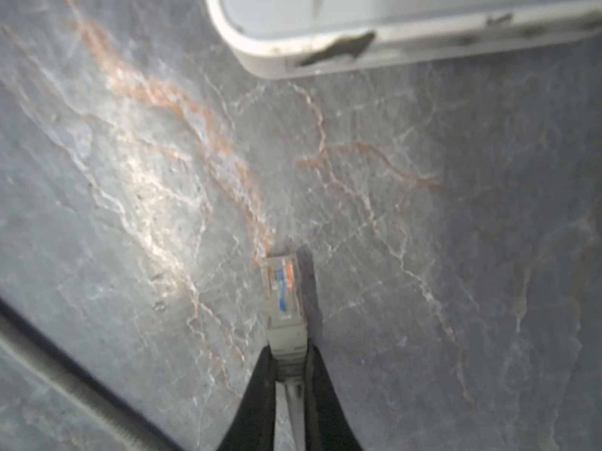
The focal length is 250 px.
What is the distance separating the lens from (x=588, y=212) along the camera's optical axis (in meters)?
0.087

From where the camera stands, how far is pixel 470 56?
2.80 inches

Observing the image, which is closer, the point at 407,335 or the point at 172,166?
the point at 172,166

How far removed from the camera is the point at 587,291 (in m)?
0.095

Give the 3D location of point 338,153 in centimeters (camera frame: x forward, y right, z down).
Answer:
(7.7, 1.1, -2.1)

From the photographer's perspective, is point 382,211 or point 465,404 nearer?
point 382,211

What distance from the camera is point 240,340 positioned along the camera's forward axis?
95mm

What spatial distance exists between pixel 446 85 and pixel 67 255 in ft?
0.428

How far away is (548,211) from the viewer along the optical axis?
8.6cm

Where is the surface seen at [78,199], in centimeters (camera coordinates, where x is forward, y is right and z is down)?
(7.8, -7.2, -0.8)

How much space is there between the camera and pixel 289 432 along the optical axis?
11.0 centimetres

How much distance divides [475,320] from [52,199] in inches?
5.92

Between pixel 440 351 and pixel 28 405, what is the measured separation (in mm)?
167

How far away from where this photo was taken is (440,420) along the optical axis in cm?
11.0

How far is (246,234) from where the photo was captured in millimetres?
84

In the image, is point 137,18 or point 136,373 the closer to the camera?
point 137,18

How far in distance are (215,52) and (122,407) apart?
0.428 feet
